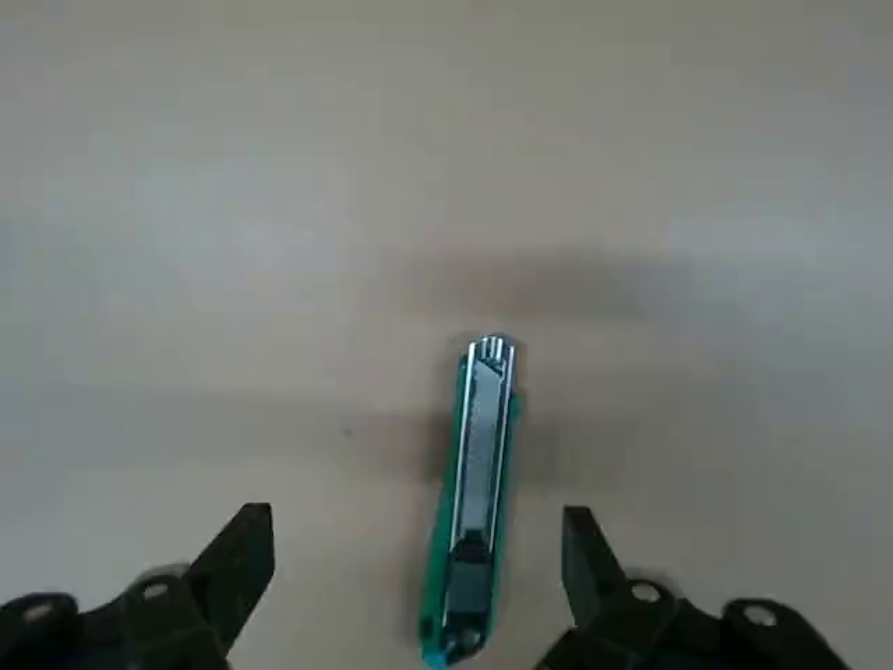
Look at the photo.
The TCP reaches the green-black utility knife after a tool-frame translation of 1.5 centimetres to the right, 5.6 centimetres down and 9.2 centimetres forward.
